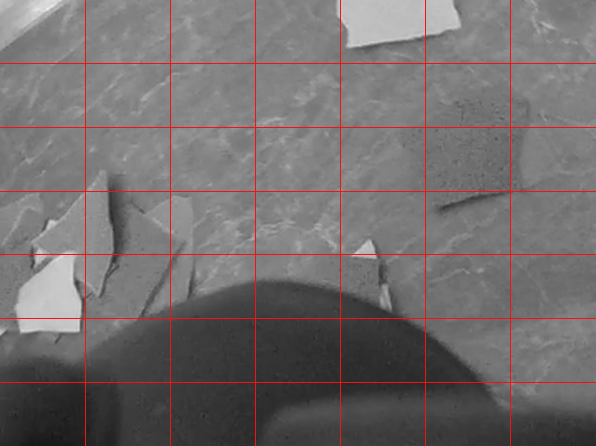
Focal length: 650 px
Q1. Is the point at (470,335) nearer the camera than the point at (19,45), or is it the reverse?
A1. point at (470,335)

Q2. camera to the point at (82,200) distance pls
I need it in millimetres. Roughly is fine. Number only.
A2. 431

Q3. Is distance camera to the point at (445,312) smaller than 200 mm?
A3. No

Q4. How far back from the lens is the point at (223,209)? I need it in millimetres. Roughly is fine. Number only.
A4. 369

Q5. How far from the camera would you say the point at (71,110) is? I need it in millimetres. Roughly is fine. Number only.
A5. 484

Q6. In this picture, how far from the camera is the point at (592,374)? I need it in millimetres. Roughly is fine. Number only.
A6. 245

